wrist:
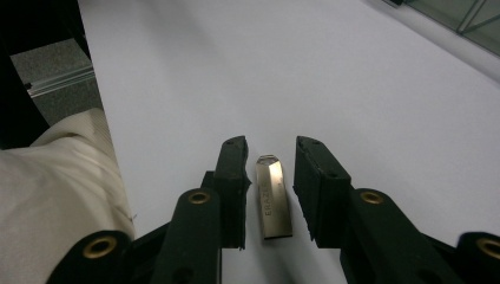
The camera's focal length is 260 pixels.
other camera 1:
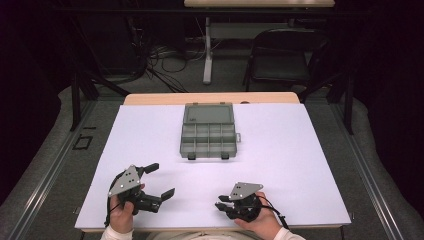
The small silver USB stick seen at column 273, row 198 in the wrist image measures 13 millimetres across.
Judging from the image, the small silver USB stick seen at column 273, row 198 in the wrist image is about 37 millimetres long.
